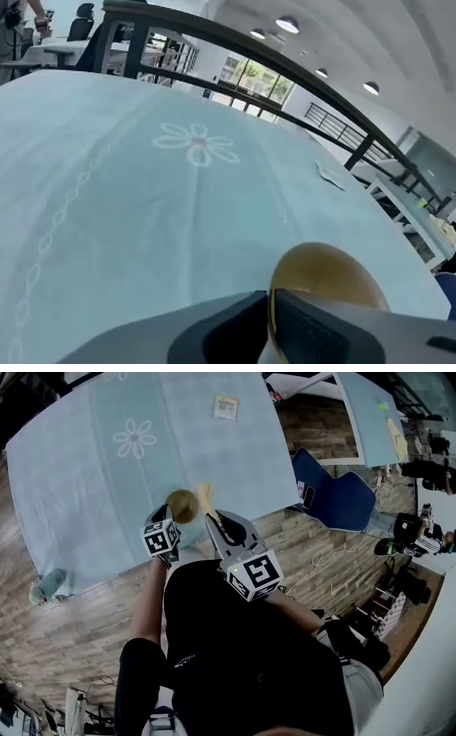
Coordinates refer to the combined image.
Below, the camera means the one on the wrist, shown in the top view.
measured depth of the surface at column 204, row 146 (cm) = 30.1
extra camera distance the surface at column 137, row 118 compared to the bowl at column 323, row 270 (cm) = 18.4
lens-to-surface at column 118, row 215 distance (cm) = 14.8
